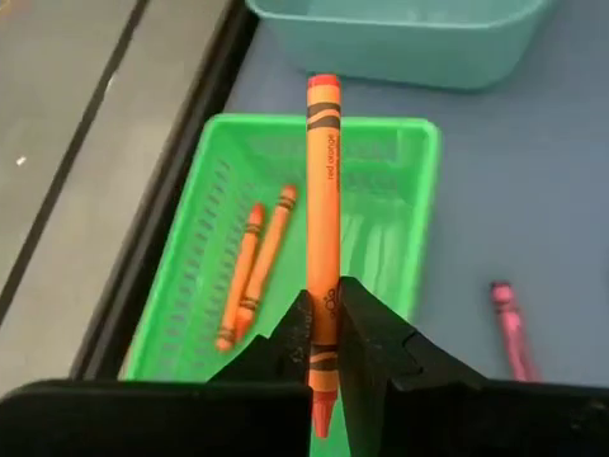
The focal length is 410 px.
<question>How much further from the lens than the orange crayon seen at 322,191 is point 70,95? Report lengths in inches.</question>
<answer>59.5 inches</answer>
<question>Depth estimate for point 487,391, please. Report lengths in inches.</question>
<answer>1.4 inches</answer>
<question>What's the camera depth reading for point 27,152? Report lengths in inches.</question>
<answer>62.0 inches</answer>
<question>Which of the two, point 193,42 or point 374,23, is further from the camera?</question>
<answer>point 193,42</answer>
<question>Depth estimate for point 457,50, please. Report lengths in inches.</question>
<answer>7.8 inches</answer>
